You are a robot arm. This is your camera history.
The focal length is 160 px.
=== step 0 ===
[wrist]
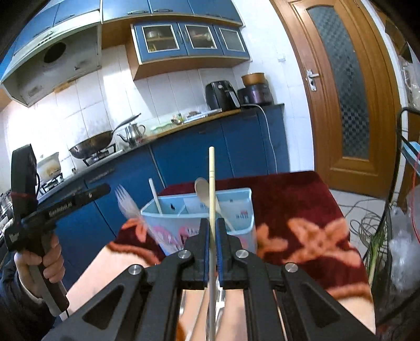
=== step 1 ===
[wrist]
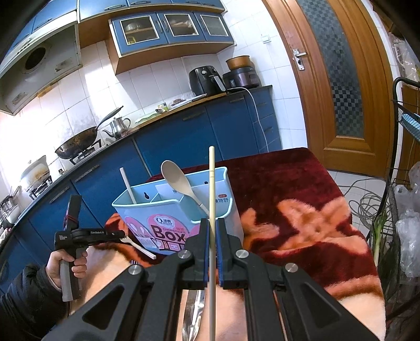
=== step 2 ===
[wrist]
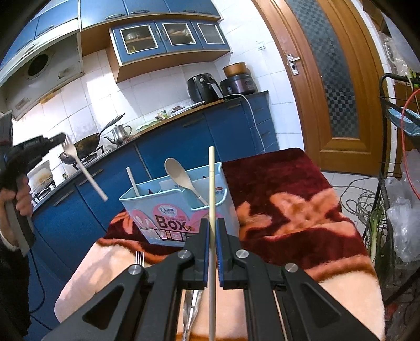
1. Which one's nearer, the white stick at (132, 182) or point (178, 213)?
Point (178, 213).
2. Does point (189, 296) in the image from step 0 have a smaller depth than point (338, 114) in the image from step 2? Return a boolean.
True
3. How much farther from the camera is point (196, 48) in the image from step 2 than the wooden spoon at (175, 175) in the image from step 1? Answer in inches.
30.6 in.
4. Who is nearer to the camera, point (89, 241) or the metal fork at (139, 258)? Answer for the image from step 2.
The metal fork at (139, 258).
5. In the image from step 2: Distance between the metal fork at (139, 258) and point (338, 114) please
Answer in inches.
About 56.0 in.
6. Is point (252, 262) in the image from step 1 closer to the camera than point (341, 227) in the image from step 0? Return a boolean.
True
